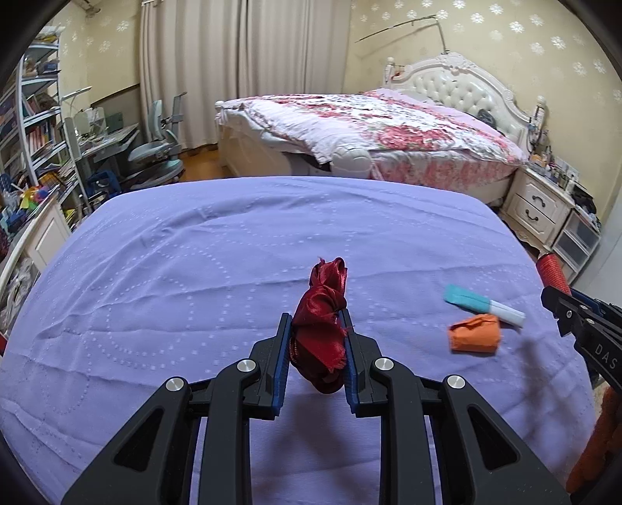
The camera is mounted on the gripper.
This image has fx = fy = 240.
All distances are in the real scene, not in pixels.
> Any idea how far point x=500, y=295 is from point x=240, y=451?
276 mm
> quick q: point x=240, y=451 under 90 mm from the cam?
yes
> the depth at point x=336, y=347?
94 mm
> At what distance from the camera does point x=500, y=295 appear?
203 mm
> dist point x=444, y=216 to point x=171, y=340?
365 mm
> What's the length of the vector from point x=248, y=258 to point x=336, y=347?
161 mm
